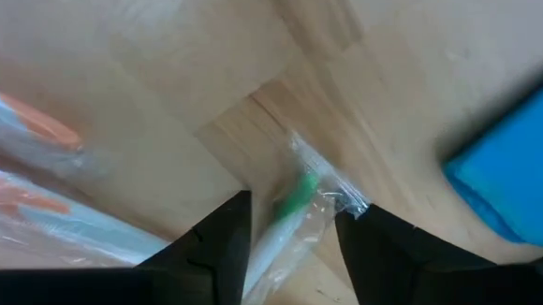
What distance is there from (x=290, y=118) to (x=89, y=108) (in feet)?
0.184

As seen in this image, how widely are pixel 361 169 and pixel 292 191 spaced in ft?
0.080

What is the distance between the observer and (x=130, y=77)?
80mm

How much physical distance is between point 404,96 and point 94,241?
0.369 feet

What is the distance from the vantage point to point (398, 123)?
0.095 m

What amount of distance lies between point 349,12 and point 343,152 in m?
0.042

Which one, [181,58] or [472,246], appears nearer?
[181,58]

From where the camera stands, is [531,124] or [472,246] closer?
[531,124]

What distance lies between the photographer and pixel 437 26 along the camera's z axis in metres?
0.081

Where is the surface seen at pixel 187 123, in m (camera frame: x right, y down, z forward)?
(-0.024, -0.009, 0.088)

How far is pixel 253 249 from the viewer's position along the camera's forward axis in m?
0.118

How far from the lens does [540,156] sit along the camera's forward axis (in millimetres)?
105

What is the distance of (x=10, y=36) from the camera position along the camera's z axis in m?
0.073

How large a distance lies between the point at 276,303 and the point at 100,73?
4.62 inches

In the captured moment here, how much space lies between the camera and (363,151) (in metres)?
0.099

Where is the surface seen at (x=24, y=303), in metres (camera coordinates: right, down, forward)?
(-0.029, 0.018, 0.036)

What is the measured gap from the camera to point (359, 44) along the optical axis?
81 millimetres

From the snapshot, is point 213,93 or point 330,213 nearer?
point 213,93

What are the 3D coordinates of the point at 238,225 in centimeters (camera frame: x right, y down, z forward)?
(-0.9, 1.9, 7.9)

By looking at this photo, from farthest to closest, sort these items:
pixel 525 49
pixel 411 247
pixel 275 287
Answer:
pixel 275 287
pixel 525 49
pixel 411 247

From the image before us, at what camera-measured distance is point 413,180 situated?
10.9 cm

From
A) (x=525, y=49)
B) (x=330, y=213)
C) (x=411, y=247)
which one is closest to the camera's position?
(x=411, y=247)
